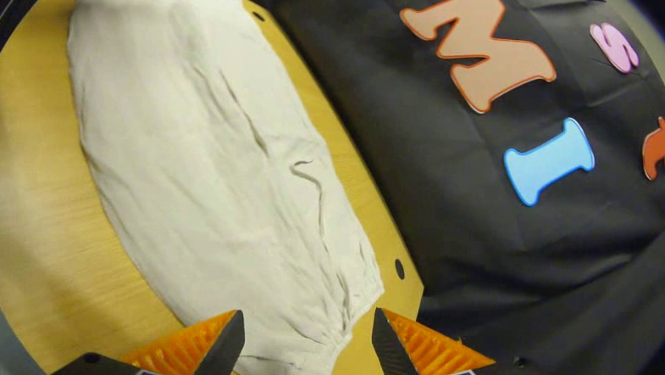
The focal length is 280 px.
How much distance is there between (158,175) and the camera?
215 millimetres

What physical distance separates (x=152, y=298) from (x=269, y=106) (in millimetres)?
410

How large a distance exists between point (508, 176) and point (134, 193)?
75.1 cm

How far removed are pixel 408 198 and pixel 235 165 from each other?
0.545m

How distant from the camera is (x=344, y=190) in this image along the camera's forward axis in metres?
0.552

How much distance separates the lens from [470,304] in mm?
694

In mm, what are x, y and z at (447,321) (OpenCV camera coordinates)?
(386, 485, 728)

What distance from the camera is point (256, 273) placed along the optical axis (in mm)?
252

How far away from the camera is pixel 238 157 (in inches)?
11.92

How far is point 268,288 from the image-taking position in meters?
0.254

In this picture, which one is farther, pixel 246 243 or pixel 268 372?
pixel 246 243

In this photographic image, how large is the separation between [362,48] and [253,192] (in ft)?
2.174

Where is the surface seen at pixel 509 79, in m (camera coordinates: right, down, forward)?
(0.477, -0.329, 0.559)

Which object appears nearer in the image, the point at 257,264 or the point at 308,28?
the point at 257,264

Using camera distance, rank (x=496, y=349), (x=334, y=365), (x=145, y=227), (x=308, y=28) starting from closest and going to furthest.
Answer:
(x=145, y=227) → (x=334, y=365) → (x=496, y=349) → (x=308, y=28)

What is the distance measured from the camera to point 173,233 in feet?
0.656

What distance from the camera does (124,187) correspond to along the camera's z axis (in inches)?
7.04

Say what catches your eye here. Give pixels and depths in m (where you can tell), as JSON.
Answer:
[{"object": "black cloth wall", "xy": [487, 210], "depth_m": 0.630}, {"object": "wooden table", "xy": [28, 228]}]
